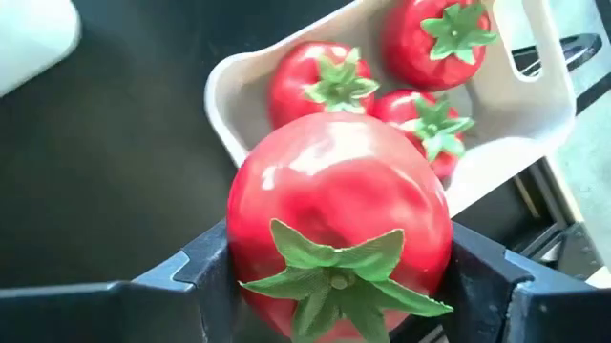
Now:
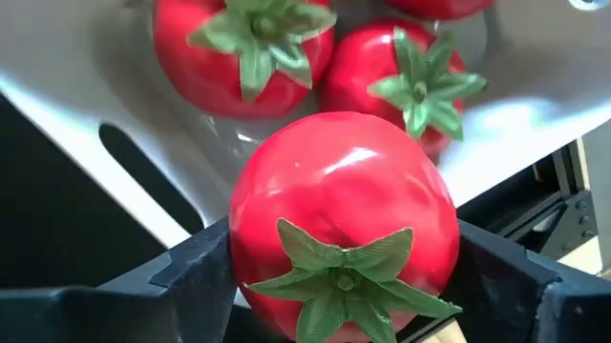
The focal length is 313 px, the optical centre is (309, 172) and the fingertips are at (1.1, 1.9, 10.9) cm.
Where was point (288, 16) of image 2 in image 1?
[351, 84]
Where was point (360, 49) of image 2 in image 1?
[392, 104]
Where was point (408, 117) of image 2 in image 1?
[426, 145]
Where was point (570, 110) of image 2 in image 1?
[534, 139]
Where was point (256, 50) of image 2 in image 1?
[334, 103]
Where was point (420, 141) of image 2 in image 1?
[434, 162]
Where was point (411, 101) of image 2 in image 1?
[428, 135]
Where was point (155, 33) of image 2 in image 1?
[275, 95]
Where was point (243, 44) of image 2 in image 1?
[328, 99]
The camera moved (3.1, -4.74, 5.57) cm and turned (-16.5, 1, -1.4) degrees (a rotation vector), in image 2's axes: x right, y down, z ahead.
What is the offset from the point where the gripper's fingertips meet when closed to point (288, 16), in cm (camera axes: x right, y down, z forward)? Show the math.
Match in image 1: (351, 84)
Lens distortion: small
Corrected for the turn = (351, 84) rotated by (16.5, -1, 1.4) degrees = (354, -24)
Shift in x = 354 − 288 = 66 px
Pixels from centre = 354 − 309 = 45 px
Depth = (focal length × move right − pixels from centre × move ahead) ÷ shift = (313 × 3.1 − 45 × 5.57) ÷ 66 = (970.3 − 250.65) ÷ 66 = 719.65 ÷ 66 = 10.9 cm
Right of the camera = (x − centre x) × depth ÷ focal length = (288 − 309) × 10.9 ÷ 313 = -0.7 cm
Down from the camera = (y − centre y) × depth ÷ focal length = (16 − 172) × 10.9 ÷ 313 = -5.4 cm
Offset = (right, down, depth) − fingertips = (-0.7, -5.4, 10.9) − (1.1, 1.9, 10.9) = (-1.8, -7.3, 0.0) cm
Between the fingers? no
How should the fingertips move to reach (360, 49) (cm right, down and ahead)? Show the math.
Match in image 1: (392, 104)
Lens distortion: small
Corrected for the turn = (392, 104) rotated by (16.5, -1, 1.4) degrees = (398, 3)
Shift in y = 3 − 49 = -46 px
Pixels from centre = 3 − 172 = -169 px
Depth = (focal length × move down − pixels from centre × move ahead) ÷ shift = (313 × (-4.74) − (-169) × 5.57) ÷ (-46) = (-1483.62 − (-941.33)) ÷ (-46) = -542.29 ÷ (-46) = 11.8 cm
Right of the camera = (x − centre x) × depth ÷ focal length = (360 − 309) × 11.8 ÷ 313 = 1.9 cm
Down from the camera = (y − centre y) × depth ÷ focal length = (49 − 172) × 11.8 ÷ 313 = -4.6 cm
Offset = (right, down, depth) − fingertips = (1.9, -4.6, 11.8) − (1.1, 1.9, 10.9) = (0.8, -6.5, 0.9) cm
Between the fingers? no
